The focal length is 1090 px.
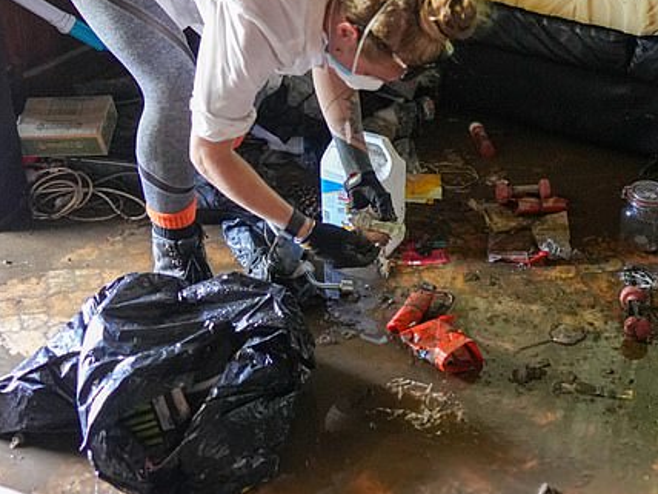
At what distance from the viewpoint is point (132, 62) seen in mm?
2235

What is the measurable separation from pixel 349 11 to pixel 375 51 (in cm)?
7

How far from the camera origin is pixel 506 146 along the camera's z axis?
310 centimetres

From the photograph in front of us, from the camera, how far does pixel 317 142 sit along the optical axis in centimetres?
294

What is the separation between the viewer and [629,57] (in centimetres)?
283

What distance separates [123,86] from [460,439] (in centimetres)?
150

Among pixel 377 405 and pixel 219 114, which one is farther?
pixel 377 405

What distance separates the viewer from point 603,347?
7.70ft

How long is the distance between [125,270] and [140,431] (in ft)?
2.34

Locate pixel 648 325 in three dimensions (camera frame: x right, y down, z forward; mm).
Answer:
(694, 171, 2352)

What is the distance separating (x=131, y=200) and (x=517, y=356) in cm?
112

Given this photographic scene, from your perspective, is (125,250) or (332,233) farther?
(125,250)

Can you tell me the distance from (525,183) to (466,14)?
1309mm

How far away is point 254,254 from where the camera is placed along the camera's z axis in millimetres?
2537

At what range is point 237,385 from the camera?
80.1 inches

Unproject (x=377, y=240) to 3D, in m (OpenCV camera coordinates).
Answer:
(0.10, -0.01, 2.28)

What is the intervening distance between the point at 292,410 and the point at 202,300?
0.30m

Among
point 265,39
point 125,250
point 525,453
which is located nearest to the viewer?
point 265,39

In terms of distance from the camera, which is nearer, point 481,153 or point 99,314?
point 99,314

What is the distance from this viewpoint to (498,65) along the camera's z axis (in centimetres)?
307

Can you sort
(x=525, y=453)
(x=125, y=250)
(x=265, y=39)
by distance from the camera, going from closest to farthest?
(x=265, y=39)
(x=525, y=453)
(x=125, y=250)

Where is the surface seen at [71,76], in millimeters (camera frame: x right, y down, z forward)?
(-747, -498, 3212)

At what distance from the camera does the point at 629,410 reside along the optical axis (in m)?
2.18
